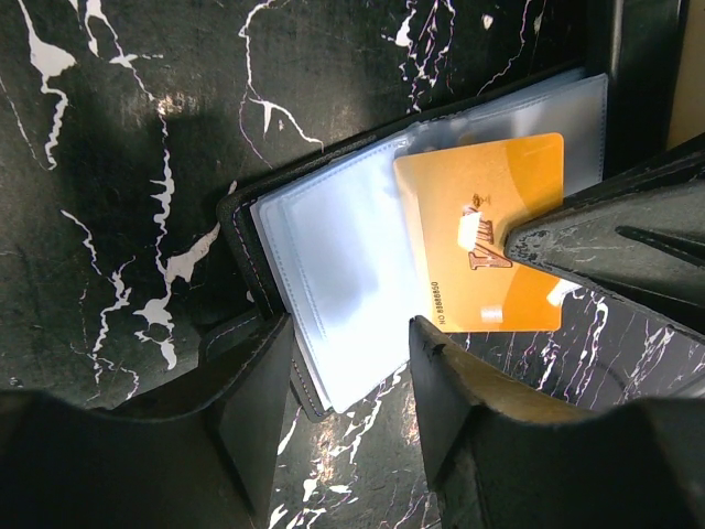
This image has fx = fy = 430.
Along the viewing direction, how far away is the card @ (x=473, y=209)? 15.1 cm
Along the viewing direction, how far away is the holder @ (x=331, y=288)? 14.6 cm
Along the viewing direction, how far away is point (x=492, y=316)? 17.3 cm
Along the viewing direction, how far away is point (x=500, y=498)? 6.3 cm
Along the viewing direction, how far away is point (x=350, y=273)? 14.9 cm
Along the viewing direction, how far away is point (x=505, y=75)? 16.5 cm
